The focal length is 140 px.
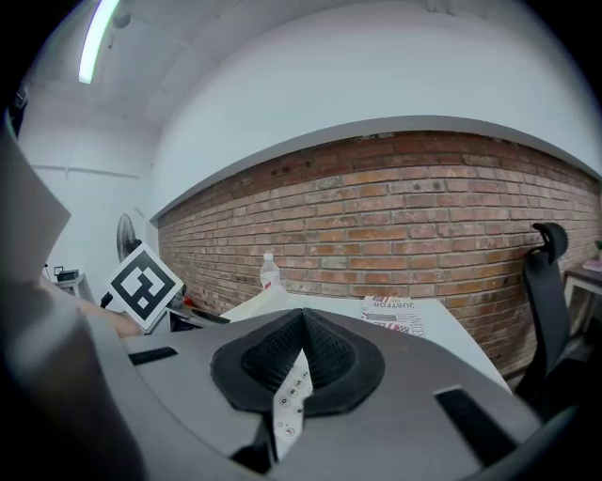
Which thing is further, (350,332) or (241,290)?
(241,290)

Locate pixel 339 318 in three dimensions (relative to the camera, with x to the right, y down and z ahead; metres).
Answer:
(0.026, 0.056, 0.093)

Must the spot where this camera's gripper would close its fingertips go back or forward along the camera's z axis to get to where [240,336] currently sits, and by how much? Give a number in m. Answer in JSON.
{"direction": "back", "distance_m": 0.041}

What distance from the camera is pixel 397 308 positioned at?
0.382 m

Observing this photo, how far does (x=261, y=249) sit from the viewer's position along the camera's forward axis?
0.759m

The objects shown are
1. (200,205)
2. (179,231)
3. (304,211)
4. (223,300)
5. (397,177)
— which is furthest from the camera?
(179,231)

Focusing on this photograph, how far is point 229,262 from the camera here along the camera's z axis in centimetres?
87.5

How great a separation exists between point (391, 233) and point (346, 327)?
536 millimetres

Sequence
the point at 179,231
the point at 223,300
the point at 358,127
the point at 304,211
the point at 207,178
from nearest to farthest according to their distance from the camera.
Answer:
the point at 358,127
the point at 304,211
the point at 207,178
the point at 223,300
the point at 179,231

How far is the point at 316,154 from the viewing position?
608 millimetres

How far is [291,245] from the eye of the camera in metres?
0.682

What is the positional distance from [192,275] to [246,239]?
0.870 metres

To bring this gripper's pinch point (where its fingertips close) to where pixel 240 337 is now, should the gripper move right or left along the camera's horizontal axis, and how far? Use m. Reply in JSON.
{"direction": "left", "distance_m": 0.027}

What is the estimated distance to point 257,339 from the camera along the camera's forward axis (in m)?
0.065

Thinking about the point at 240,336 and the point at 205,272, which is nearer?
the point at 240,336

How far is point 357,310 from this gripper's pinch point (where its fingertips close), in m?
0.473

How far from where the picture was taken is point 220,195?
897mm

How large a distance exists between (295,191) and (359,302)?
1.877 ft

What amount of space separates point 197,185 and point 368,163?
3.475 feet

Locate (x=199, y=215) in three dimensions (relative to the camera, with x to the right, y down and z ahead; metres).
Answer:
(-0.853, -0.199, 1.023)

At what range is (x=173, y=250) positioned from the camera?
133.4 cm

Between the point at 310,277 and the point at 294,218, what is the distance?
0.289m

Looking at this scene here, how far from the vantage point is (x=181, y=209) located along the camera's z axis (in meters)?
1.198

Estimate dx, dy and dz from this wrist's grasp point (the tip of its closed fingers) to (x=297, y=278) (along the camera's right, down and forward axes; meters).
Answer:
(-0.017, 0.136, 0.567)

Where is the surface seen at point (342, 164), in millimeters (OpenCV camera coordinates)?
(175, -326, 565)

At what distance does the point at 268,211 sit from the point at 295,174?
0.779 ft

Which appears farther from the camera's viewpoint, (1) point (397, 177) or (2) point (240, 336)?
(1) point (397, 177)
